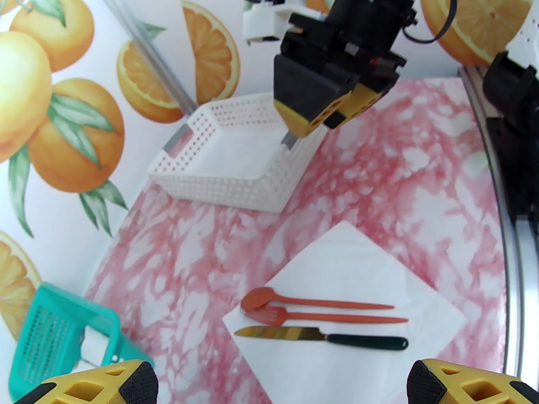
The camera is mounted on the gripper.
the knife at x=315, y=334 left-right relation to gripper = Right
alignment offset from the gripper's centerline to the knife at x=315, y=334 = 48mm right and 151mm down
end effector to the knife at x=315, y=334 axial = 158mm
